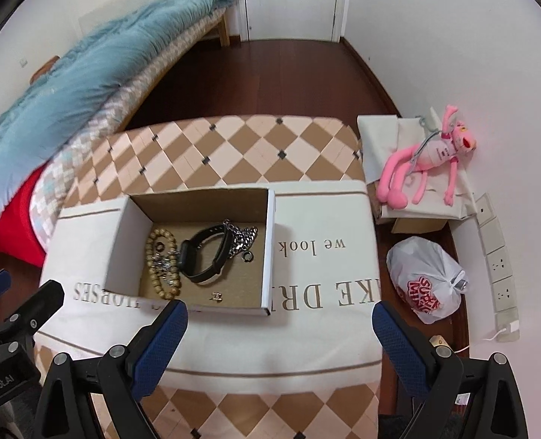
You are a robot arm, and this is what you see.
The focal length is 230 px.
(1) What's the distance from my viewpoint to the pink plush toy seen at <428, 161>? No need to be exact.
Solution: Roughly 24 in
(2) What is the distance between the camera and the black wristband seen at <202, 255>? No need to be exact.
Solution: Roughly 11 in
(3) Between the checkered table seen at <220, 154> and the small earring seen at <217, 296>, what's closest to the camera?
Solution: The small earring
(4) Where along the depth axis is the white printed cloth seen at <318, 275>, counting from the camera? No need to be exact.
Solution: Roughly 10 in
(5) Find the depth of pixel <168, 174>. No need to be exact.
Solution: Roughly 14 in
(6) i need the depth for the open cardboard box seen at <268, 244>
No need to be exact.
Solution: Roughly 8 in
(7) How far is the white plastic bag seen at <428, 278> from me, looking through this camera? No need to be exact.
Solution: Roughly 20 in
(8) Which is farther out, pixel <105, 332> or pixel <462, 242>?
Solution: Pixel <462, 242>
